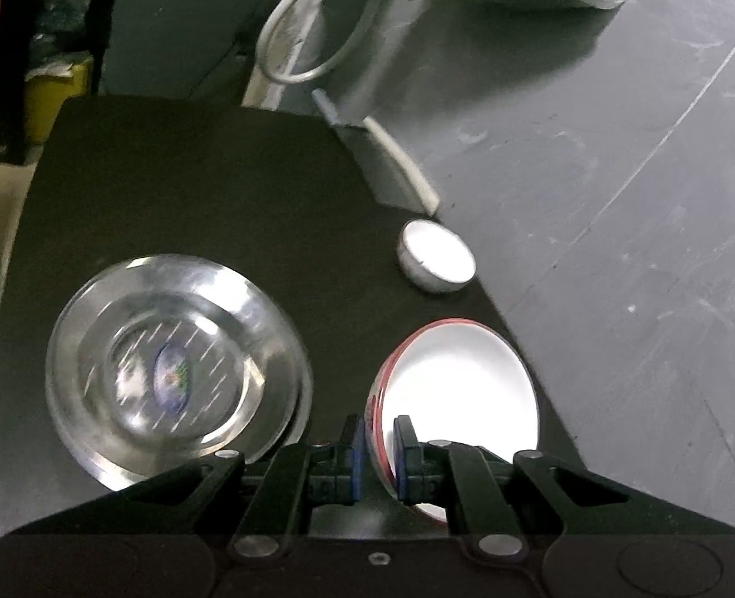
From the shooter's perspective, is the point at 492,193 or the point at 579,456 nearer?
the point at 579,456

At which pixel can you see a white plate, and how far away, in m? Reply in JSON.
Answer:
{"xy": [458, 382], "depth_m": 0.189}

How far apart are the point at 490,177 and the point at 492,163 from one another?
18mm

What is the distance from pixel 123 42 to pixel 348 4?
2.113 feet

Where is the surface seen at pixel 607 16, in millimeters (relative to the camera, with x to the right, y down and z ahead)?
(248, -304, 308)

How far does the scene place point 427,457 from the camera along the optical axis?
108 millimetres

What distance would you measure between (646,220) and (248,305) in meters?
0.348

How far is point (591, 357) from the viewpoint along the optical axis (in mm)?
370

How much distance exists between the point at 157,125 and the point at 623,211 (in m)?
0.513

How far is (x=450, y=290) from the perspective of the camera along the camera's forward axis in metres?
0.415

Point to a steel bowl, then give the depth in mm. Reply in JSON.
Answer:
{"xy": [174, 371], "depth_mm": 240}

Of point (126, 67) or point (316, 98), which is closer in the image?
point (316, 98)

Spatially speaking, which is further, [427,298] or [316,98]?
[316,98]

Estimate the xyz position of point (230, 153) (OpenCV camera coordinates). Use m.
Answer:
(-0.158, -0.168, 0.439)

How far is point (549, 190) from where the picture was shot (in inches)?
15.92

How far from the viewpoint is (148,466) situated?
7.20 inches

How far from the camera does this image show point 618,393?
0.343 metres

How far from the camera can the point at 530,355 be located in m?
0.433

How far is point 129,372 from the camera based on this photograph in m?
0.222
